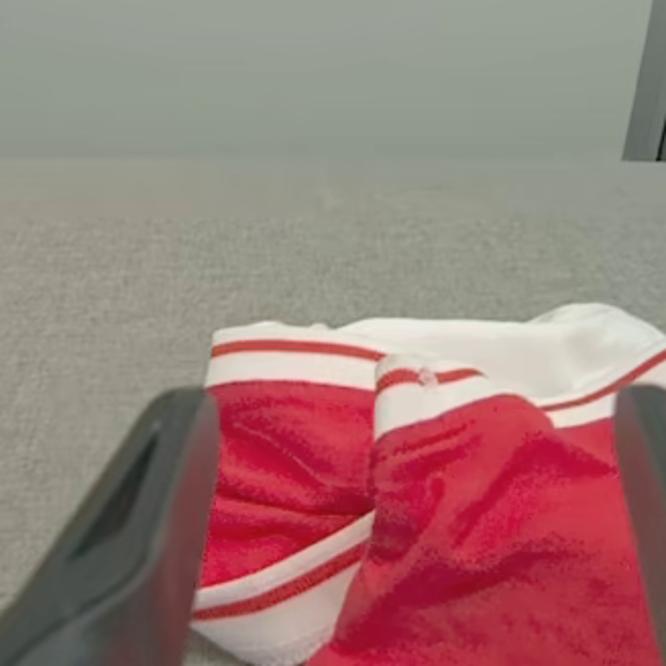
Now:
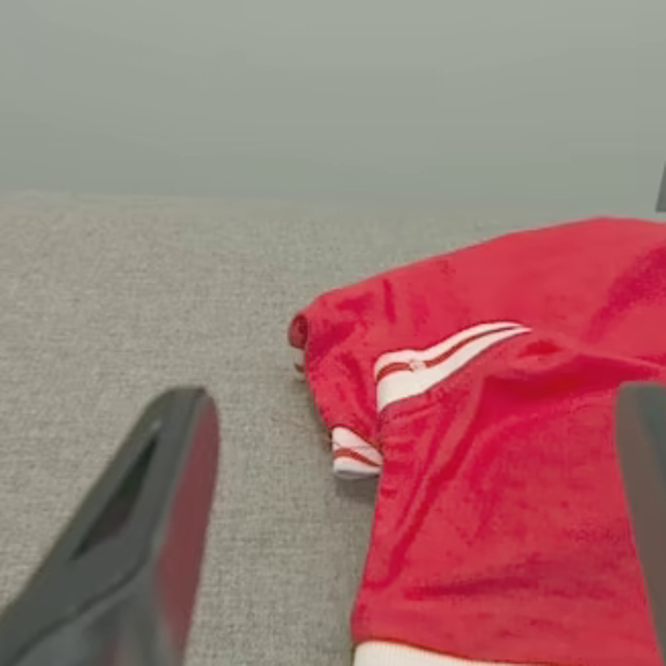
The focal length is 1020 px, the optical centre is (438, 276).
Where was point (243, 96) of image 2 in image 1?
[186, 49]
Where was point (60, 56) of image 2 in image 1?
out of view
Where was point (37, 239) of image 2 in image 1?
out of view
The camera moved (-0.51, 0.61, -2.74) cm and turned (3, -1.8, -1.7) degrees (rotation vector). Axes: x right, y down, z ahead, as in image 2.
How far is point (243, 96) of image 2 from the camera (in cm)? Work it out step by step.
Same point in image 1: (186, 49)
Lens distortion: small
With the camera's turn undone = (186, 49) rotated by (-3, 1.8, 1.7) degrees = (228, 99)
Disparity in x = 228 − 243 = -15 px
Pixels from centre = 228 − 438 = -210 px
Depth = (focal length × move right − pixels from centre × move ahead) ÷ disparity = (1020 × (-0.51) − (-210) × (-2.74)) ÷ (-15) = (-520.2 − 575.4) ÷ (-15) = -1095.6 ÷ (-15) = 73.0 cm
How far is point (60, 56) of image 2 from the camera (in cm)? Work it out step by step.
Same point in image 1: out of view, so can't triangulate
Depth ≈ 71.4 cm
